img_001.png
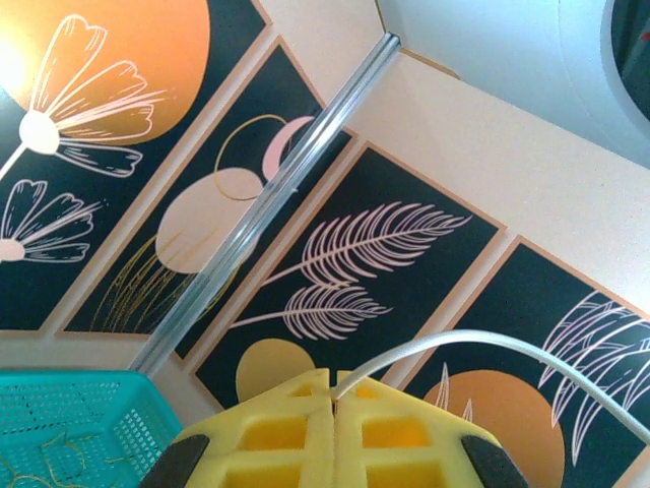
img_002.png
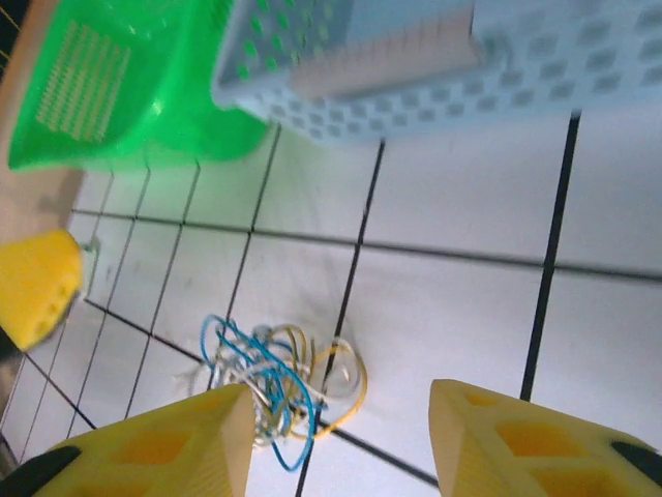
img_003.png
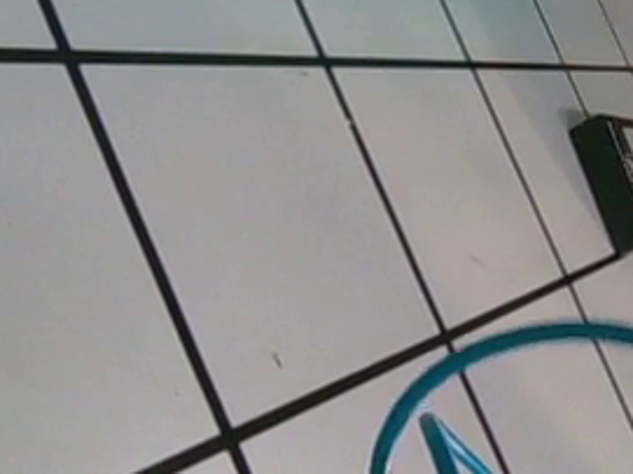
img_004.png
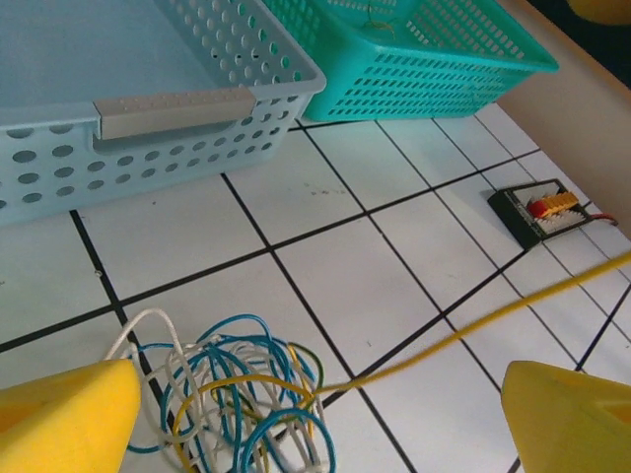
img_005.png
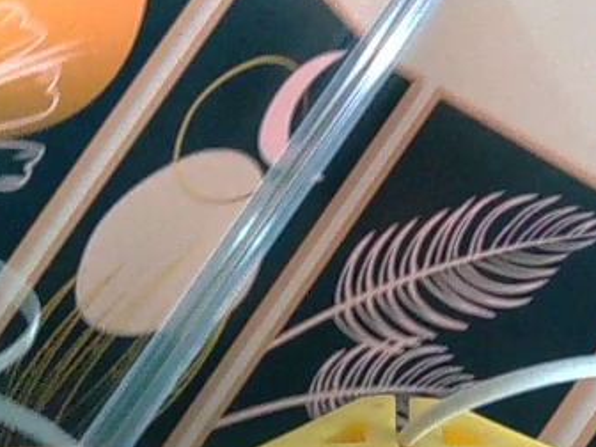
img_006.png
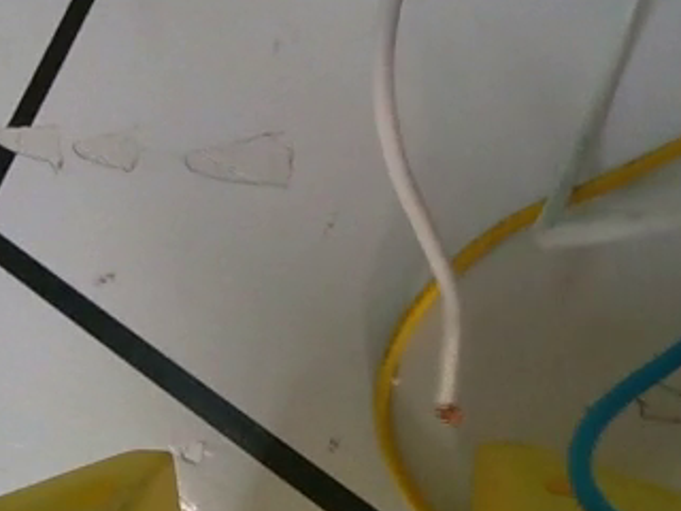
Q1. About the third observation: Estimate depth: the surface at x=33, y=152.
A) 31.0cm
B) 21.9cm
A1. B) 21.9cm

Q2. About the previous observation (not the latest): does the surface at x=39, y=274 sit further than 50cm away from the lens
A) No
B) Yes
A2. B) Yes

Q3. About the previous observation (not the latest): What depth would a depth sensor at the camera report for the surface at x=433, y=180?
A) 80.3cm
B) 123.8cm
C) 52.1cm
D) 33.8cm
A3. A) 80.3cm

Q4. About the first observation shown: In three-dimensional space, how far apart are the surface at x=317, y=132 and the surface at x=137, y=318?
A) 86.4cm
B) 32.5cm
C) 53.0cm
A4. C) 53.0cm

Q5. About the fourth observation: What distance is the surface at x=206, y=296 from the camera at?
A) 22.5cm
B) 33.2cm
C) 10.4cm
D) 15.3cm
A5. A) 22.5cm

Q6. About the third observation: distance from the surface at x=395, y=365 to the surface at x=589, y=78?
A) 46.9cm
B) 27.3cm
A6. B) 27.3cm

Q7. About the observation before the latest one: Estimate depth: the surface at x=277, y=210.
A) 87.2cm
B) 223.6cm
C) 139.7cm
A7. A) 87.2cm

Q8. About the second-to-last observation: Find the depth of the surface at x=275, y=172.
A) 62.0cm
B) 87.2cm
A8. B) 87.2cm

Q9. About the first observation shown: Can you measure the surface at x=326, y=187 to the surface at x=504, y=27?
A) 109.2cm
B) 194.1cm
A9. B) 194.1cm

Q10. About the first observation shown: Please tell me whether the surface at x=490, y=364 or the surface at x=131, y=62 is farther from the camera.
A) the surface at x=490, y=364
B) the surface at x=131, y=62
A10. A) the surface at x=490, y=364

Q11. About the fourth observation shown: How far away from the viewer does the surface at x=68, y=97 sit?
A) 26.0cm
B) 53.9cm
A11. A) 26.0cm

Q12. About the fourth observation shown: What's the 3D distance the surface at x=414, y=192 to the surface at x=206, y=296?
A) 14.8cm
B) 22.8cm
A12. B) 22.8cm

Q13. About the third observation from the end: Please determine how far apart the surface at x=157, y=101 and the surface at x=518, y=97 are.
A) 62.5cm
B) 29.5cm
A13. A) 62.5cm

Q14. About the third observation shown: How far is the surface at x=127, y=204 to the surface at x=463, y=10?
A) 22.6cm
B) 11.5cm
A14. A) 22.6cm

